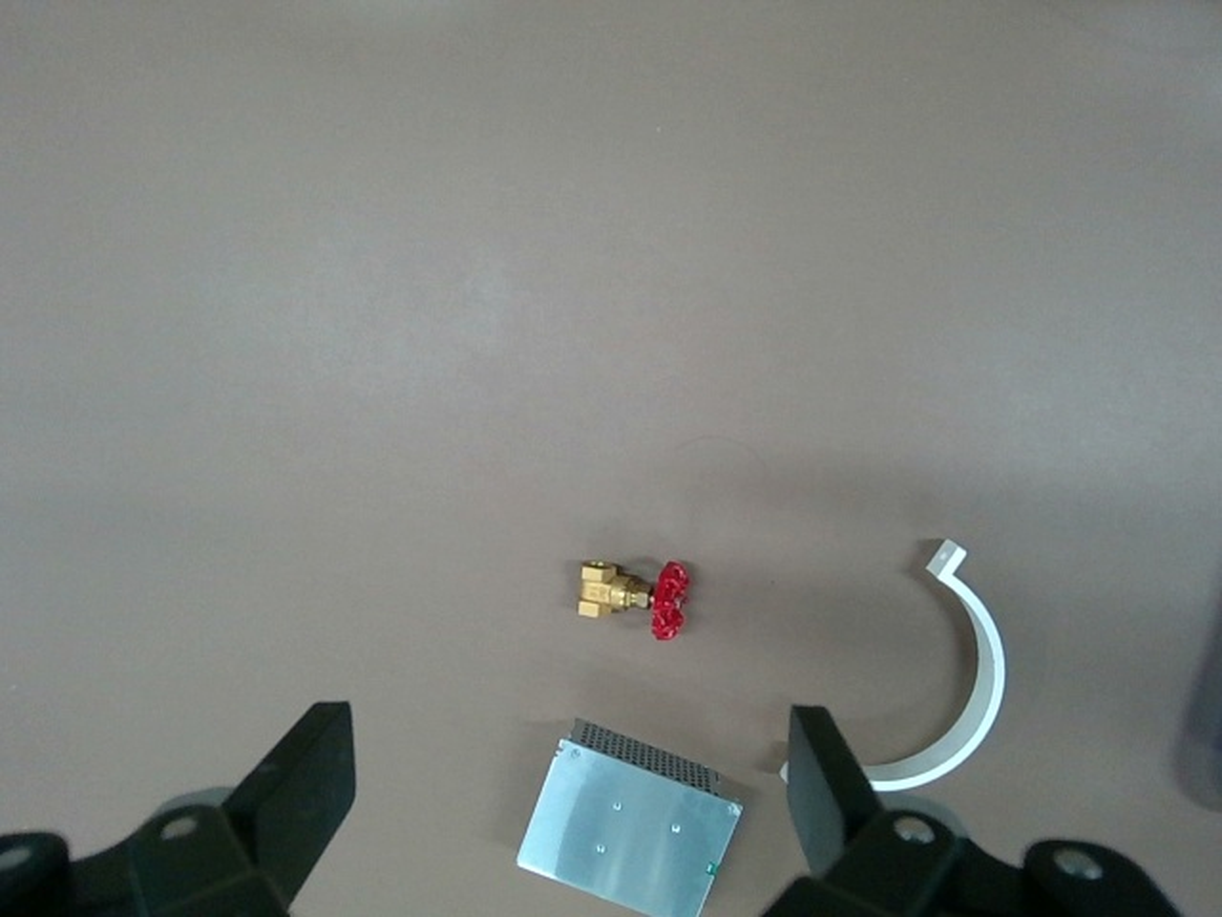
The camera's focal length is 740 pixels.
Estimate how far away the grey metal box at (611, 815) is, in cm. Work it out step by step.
Physical span ~ 12.8 cm
Edge pixels: (543, 789), (721, 858)
Span in pixels = sqrt((721 - 543)**2 + (858 - 789)**2) = 191 px
Depth = focal length * physical span / span in pixels = 740 * 12.8 / 191 = 49.6 cm
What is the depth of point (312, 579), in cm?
53.5
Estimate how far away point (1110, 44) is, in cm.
47.3
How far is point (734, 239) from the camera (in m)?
0.497
